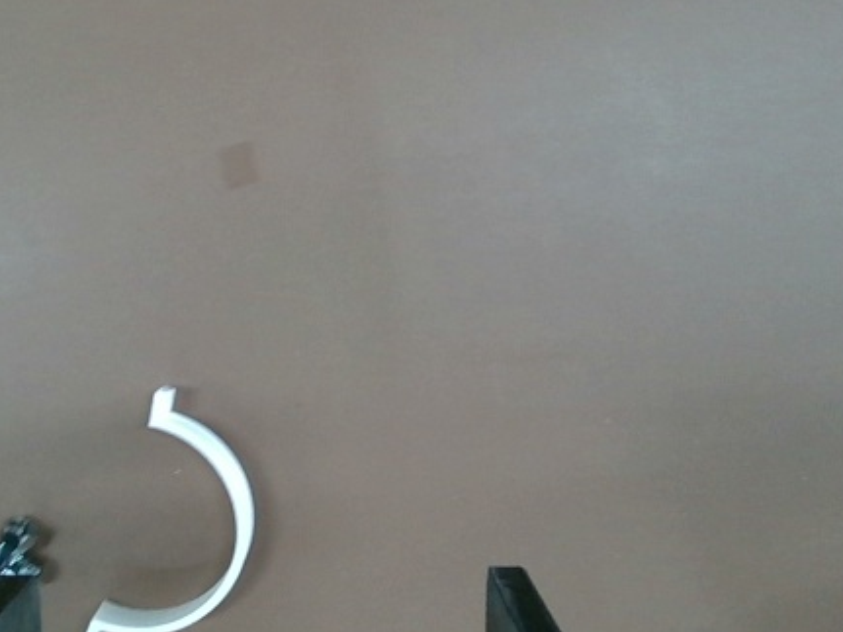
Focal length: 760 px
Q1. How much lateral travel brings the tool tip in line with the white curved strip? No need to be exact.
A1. Left: 13 centimeters.

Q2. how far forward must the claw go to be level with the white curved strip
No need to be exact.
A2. 36 centimeters.

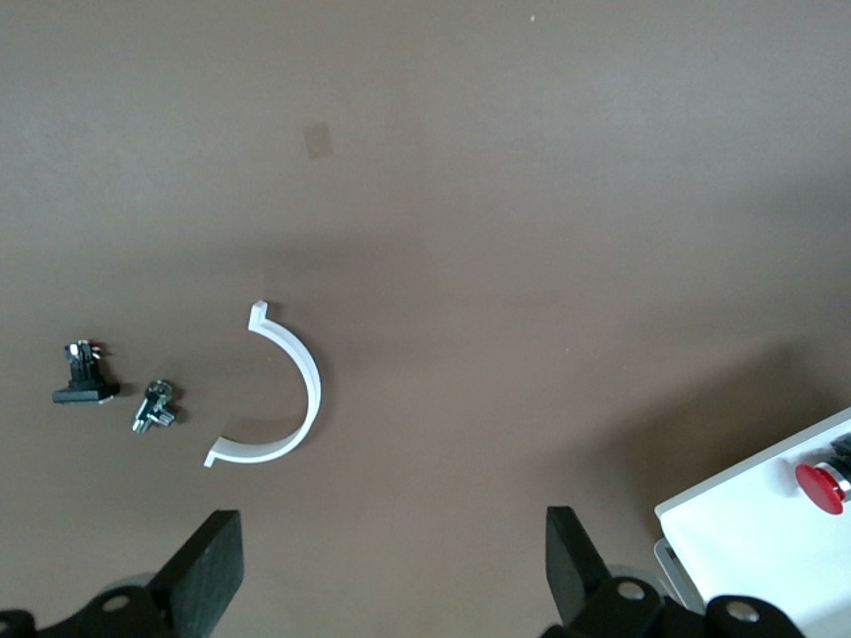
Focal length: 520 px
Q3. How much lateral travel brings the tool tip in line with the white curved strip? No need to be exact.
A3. Left: 21 centimeters.

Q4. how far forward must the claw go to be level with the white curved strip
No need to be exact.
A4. 38 centimeters.

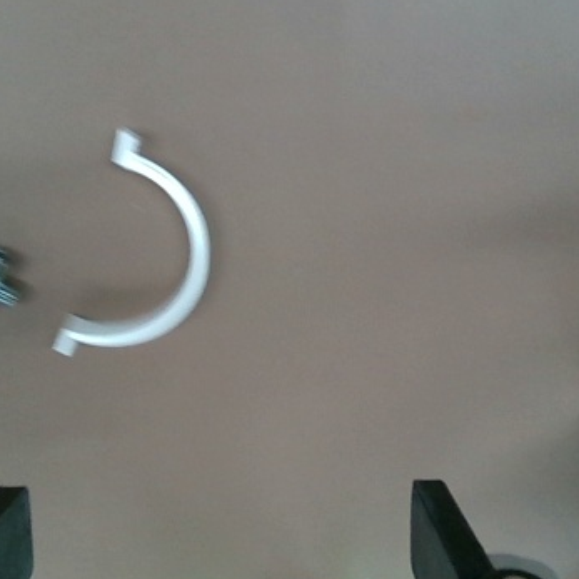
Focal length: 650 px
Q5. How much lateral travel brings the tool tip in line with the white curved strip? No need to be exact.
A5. Left: 9 centimeters.

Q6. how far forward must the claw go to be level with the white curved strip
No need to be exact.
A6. 38 centimeters.

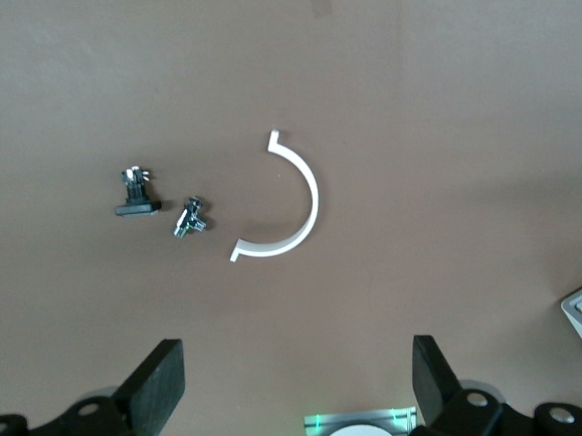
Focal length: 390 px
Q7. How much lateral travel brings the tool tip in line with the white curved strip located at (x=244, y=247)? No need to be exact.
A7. Left: 10 centimeters.

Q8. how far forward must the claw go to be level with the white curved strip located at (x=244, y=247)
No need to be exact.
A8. 38 centimeters.

